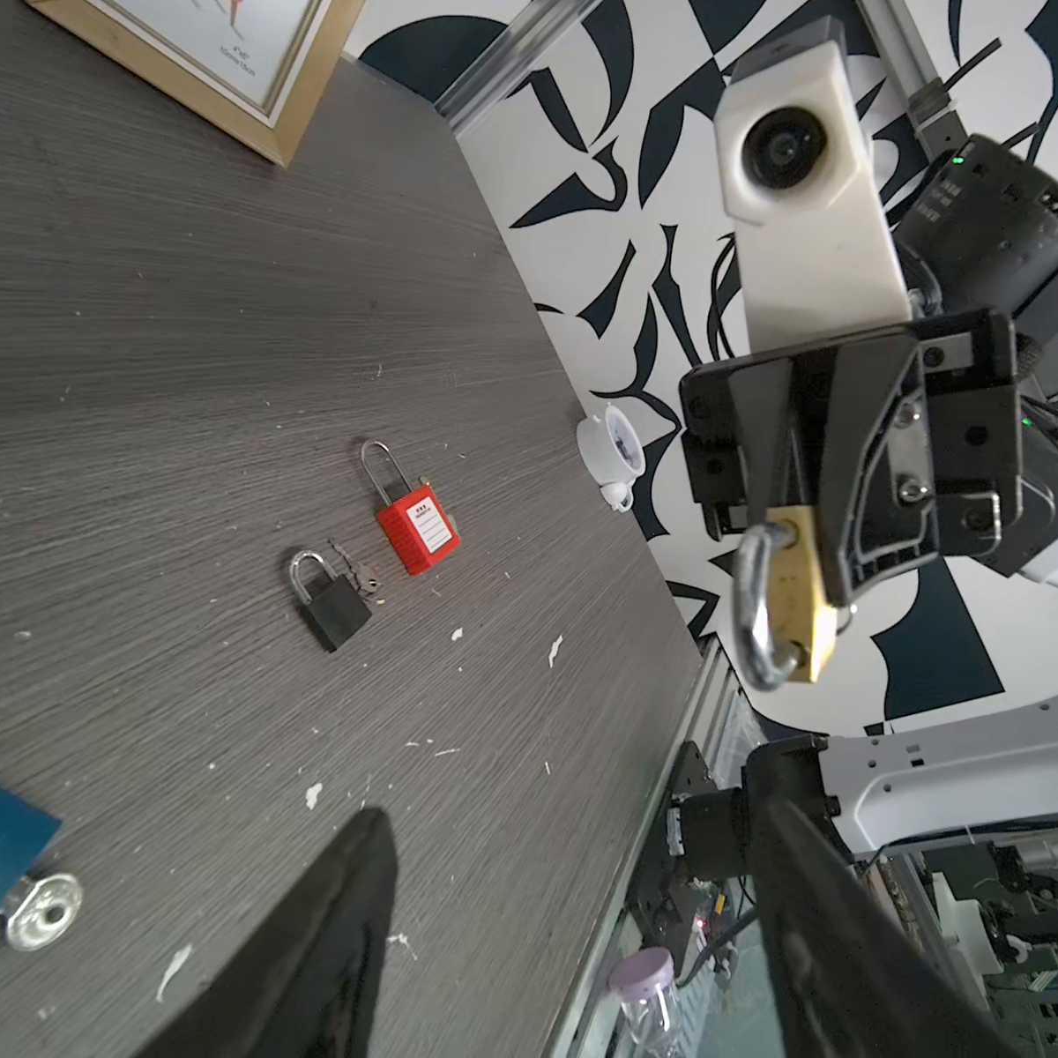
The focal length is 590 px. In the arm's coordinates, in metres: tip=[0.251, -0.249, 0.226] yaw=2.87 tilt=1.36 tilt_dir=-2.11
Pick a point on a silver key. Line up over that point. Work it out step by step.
Silver key: pixel (45, 907)
Spot straight below the gripper: (39, 992)
Error right in the image ≈ -0.012 m
Error up in the image ≈ 0.018 m
Image right, in the arm's axes = (cos(yaw), sin(yaw)) = (cos(2.87), sin(2.87)) = (-0.963, 0.268)
Image up, in the arm's axes = (-sin(yaw), cos(yaw)) = (-0.268, -0.963)
Move = error right × image right + error up × image up = -0.012 × (-0.963, 0.268) + 0.018 × (-0.268, -0.963) = (0.007, -0.021) m
Goal = tip + move = (0.251, -0.249) + (0.007, -0.021) = (0.258, -0.270) m
Distance to move = √(0.007² + (-0.021)²) = 0.022 m
Lined up before the move (within 0.02 m)? 0.022 ≥ 0.02, so no
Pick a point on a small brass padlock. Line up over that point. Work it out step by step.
Small brass padlock: pixel (796, 586)
Spot straight below the gripper: (39, 992)
Error right in the image ≈ 0.034 m
Error up in the image ≈ 0.049 m
Image right, in the arm's axes = (cos(yaw), sin(yaw)) = (cos(2.87), sin(2.87)) = (-0.963, 0.268)
Image up, in the arm's axes = (-sin(yaw), cos(yaw)) = (-0.268, -0.963)
Move = error right × image right + error up × image up = 0.034 × (-0.963, 0.268) + 0.049 × (-0.268, -0.963) = (-0.046, -0.038) m
Goal = tip + move = (0.251, -0.249) + (-0.046, -0.038) = (0.205, -0.287) m
Distance to move = √((-0.046)² + (-0.038)²) = 0.060 m
Lined up before the move (within 0.02 m)? 0.060 ≥ 0.02, so no
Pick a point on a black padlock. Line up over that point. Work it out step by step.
Black padlock: pixel (333, 608)
Spot straight below the gripper: (39, 992)
Error right in the image ≈ 0.048 m
Error up in the image ≈ 0.156 m
Image right, in the arm's axes = (cos(yaw), sin(yaw)) = (cos(2.87), sin(2.87)) = (-0.963, 0.268)
Image up, in the arm's axes = (-sin(yaw), cos(yaw)) = (-0.268, -0.963)
Move = error right × image right + error up × image up = 0.048 × (-0.963, 0.268) + 0.156 × (-0.268, -0.963) = (-0.088, -0.137) m
Goal = tip + move = (0.251, -0.249) + (-0.088, -0.137) = (0.163, -0.386) m
Distance to move = √((-0.088)² + (-0.137)²) = 0.163 m
Lined up before the move (within 0.02 m)? 0.163 ≥ 0.02, so no
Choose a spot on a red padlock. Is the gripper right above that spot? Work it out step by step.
Red padlock: pixel (421, 534)
Spot straight below the gripper: (39, 992)
Error right in the image ≈ 0.086 m
Error up in the image ≈ 0.225 m
Image right, in the arm's axes = (cos(yaw), sin(yaw)) = (cos(2.87), sin(2.87)) = (-0.963, 0.268)
Image up, in the arm's axes = (-sin(yaw), cos(yaw)) = (-0.268, -0.963)
Move = error right × image right + error up × image up = 0.086 × (-0.963, 0.268) + 0.225 × (-0.268, -0.963) = (-0.143, -0.194) m
Goal = tip + move = (0.251, -0.249) + (-0.143, -0.194) = (0.108, -0.443) m
Distance to move = √((-0.143)² + (-0.194)²) = 0.241 m
Lined up (within 0.02 m)? 0.241 ≥ 0.02, so no
